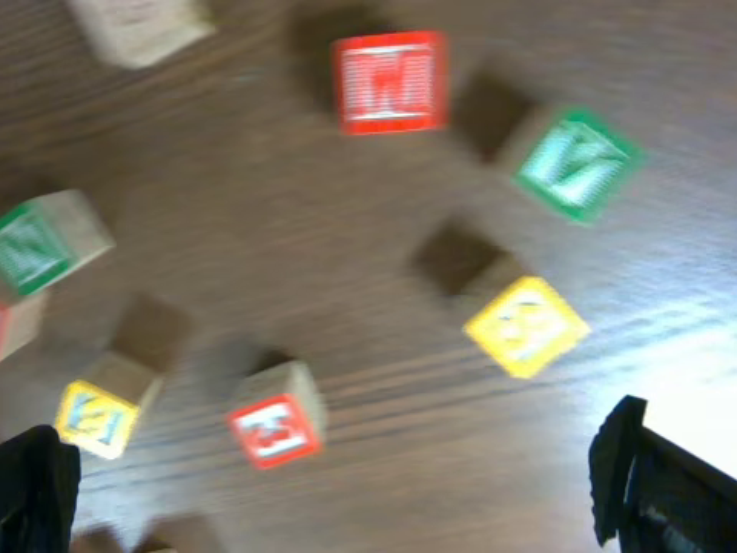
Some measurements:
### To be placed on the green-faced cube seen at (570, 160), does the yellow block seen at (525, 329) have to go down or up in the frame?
Up.

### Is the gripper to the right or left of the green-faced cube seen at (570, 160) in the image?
Left.

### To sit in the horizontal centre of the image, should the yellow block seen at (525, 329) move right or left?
Left.

